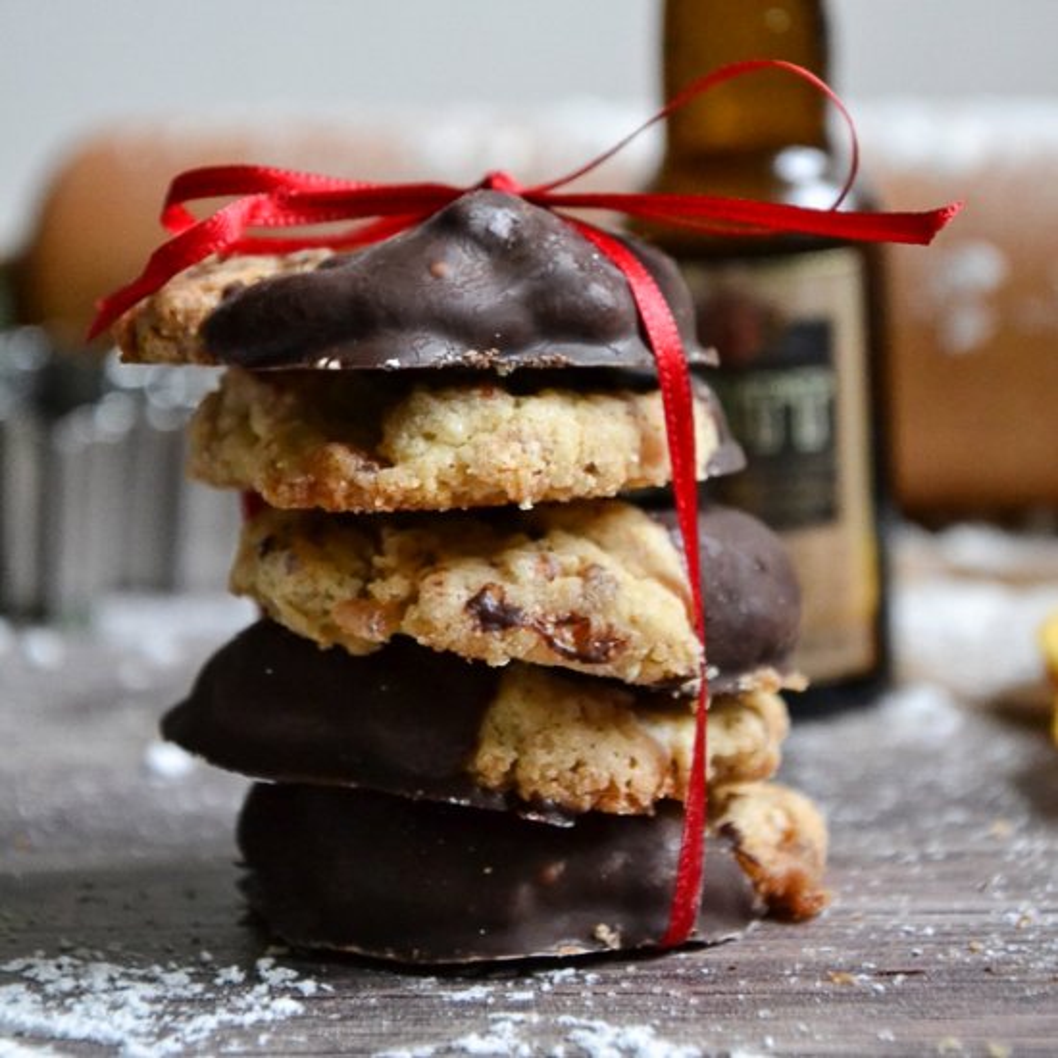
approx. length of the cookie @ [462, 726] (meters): 0.060
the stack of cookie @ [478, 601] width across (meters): 0.061
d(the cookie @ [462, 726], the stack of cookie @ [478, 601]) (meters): 0.014
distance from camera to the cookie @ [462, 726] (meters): 0.261
